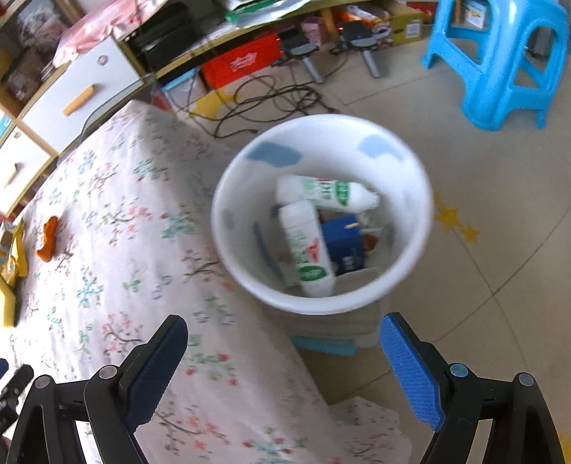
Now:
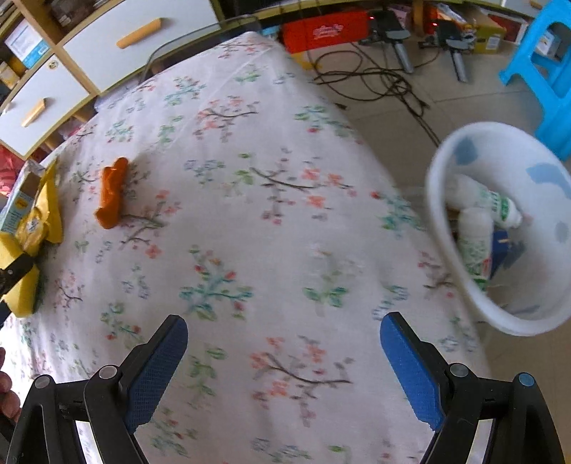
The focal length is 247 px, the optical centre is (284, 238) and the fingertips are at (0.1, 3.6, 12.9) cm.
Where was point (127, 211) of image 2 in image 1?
[57, 250]
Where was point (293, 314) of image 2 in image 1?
[118, 299]
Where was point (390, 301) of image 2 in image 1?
[160, 286]
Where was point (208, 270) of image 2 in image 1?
[87, 278]
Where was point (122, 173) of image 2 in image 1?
[54, 226]
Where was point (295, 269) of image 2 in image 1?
[119, 272]
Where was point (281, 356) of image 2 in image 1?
[113, 324]
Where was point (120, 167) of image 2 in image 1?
[52, 222]
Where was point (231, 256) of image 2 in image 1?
[96, 269]
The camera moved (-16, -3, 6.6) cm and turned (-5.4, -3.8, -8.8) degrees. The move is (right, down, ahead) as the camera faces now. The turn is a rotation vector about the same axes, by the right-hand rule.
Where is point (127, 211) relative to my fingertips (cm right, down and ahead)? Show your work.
Match in image 1: (57, 250)
Lens distortion: too large to triangulate
Depth by eye ~ 19.4 cm
Right of the camera ~ -14.4 cm
Down from the camera ~ -2.5 cm
From the fingertips = (right, down, depth) - fingertips = (-14.4, -2.5, 19.4) - (0.1, 3.6, 12.9) = (-14.5, -6.1, 6.5) cm
Would closing now pinch that exact spot? no
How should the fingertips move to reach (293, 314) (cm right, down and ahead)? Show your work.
Match in image 1: (118, 299)
Lens distortion: too large to triangulate
Depth by eye ~ 14.4 cm
Right of the camera ~ 0.5 cm
Down from the camera ~ 4.6 cm
From the fingertips = (right, down, depth) - fingertips = (0.5, 4.6, 14.4) - (0.1, 3.6, 12.9) = (0.4, 1.0, 1.5) cm
Would closing now pinch that exact spot? maybe
